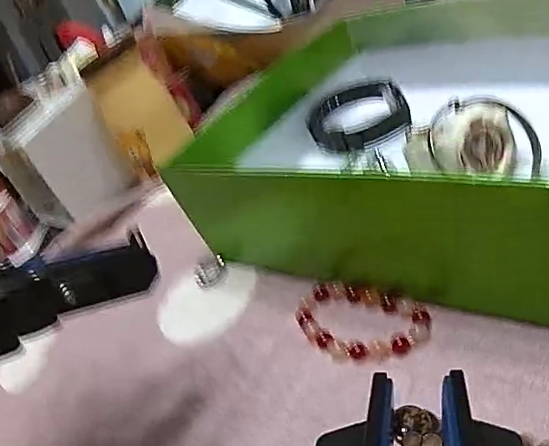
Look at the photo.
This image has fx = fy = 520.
**Question:** Tell me how far into the scene the spot at (264,407) sits, measured from the camera.
(A) 22 cm (B) 31 cm (C) 16 cm
**Answer:** (A)

**Question:** I want to know how far the spot at (201,403) is from the camera.
(A) 24 cm (B) 11 cm
**Answer:** (A)

**Question:** If I'm looking through this camera, how far away is the spot at (125,272)?
(A) 9 cm (B) 19 cm
**Answer:** (B)

**Question:** How distant is the spot at (292,384) from the spot at (125,272)?
(A) 4 cm (B) 19 cm (C) 9 cm
**Answer:** (C)

